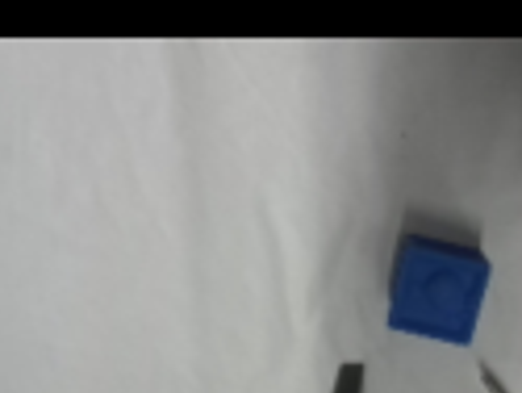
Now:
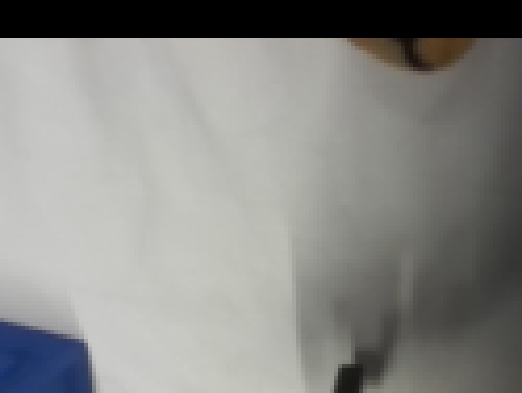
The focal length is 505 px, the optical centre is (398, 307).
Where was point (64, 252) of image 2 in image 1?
[486, 199]
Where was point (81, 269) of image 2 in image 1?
[491, 206]
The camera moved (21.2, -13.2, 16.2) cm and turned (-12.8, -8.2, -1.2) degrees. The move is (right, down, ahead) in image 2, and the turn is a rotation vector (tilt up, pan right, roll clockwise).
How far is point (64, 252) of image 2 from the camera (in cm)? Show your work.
Same point in image 1: (486, 199)
Lens distortion: small
Without the rotation = (486, 199) rotated by (12.8, 8.2, 1.2) degrees = (577, 69)
Disparity in x = 577 − 64 = 513 px
Pixels from centre = 577 − 398 = 179 px
Depth = (focal length × move right − pixels from centre × move ahead) / disparity = (505 × 21.2 − 179 × 16.2) / 513 = (10706 − 2899.8) / 513 = 7806.2 / 513 = 15.2 cm
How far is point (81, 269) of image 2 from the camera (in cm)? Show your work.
Same point in image 1: (491, 206)
Lens distortion: small
Without the rotation = (491, 206) rotated by (12.8, 8.2, 1.2) degrees = (582, 77)
Disparity in x = 582 − 81 = 501 px
Pixels from centre = 582 − 398 = 184 px
Depth = (focal length × move right − pixels from centre × move ahead) / disparity = (505 × 21.2 − 184 × 16.2) / 501 = (10706 − 2980.8) / 501 = 7725.2 / 501 = 15.4 cm
